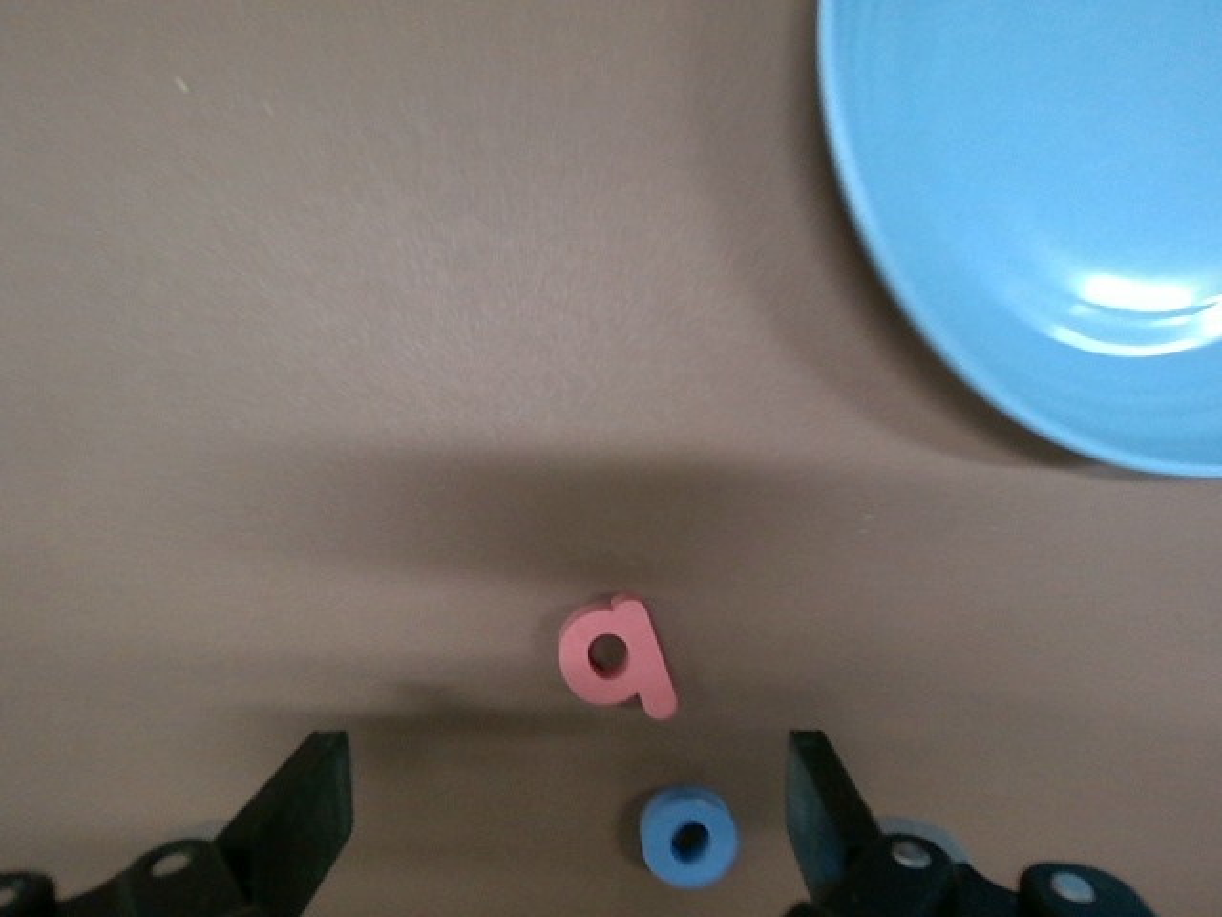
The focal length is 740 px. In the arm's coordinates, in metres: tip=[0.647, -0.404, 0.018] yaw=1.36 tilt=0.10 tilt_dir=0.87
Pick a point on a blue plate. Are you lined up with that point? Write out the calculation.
Blue plate: pixel (1028, 148)
Where the gripper would land: (567, 691)
Gap right in the picture ≈ 0.120 m
Gap up in the picture ≈ 0.136 m
Picture right, in the arm's axes = (cos(yaw), sin(yaw)) = (cos(1.36), sin(1.36)) = (0.209, 0.978)
Picture up, in the arm's axes = (-sin(yaw), cos(yaw)) = (-0.978, 0.209)
Move = gap right × picture right + gap up × picture up = 0.120 × (0.209, 0.978) + 0.136 × (-0.978, 0.209) = (-0.108, 0.146) m
New position = tip + move = (0.647, -0.404) + (-0.108, 0.146) = (0.539, -0.258) m
Distance to move = √((-0.108)² + 0.146²) = 0.182 m
Lined up (within 0.02 m)? 0.182 ≥ 0.02, so no
